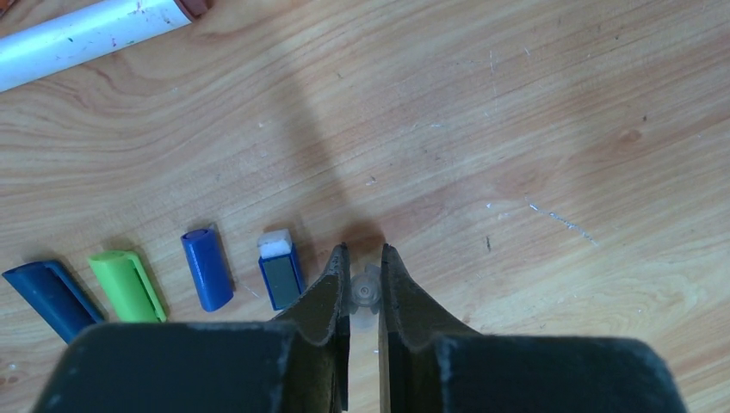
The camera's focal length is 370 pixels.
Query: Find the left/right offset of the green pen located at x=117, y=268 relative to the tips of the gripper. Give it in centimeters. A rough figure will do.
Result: left by 9 cm
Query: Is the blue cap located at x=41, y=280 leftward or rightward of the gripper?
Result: left
